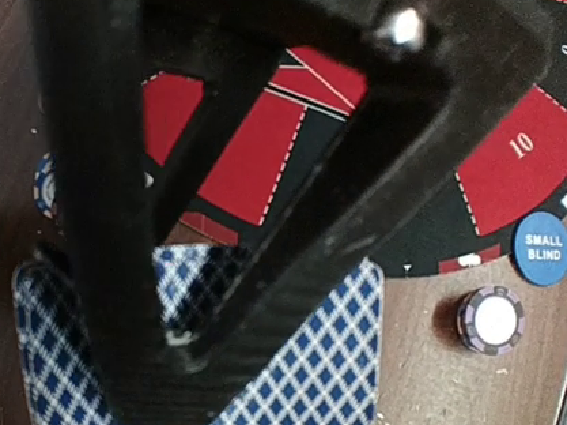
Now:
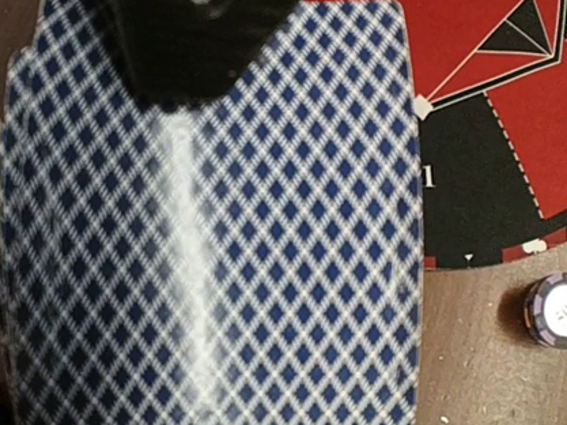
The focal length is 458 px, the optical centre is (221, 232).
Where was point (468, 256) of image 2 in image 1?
[407, 267]
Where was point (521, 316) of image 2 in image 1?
[454, 324]
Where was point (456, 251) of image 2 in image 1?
[395, 261]
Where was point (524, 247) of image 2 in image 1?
[459, 260]
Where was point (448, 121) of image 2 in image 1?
hidden
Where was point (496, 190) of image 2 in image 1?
[437, 206]
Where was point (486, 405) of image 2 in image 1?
[419, 404]
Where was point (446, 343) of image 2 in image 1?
[383, 346]
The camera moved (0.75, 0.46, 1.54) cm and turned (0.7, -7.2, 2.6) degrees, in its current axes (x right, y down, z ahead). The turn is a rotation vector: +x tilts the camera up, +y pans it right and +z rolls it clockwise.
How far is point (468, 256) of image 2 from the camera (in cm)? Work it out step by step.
Match in image 1: (407, 267)
Lens distortion: too large to triangulate
Depth ≈ 23.0 cm
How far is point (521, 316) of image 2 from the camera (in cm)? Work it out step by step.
Match in image 1: (454, 324)
Lens distortion: too large to triangulate
Depth ≈ 21.6 cm
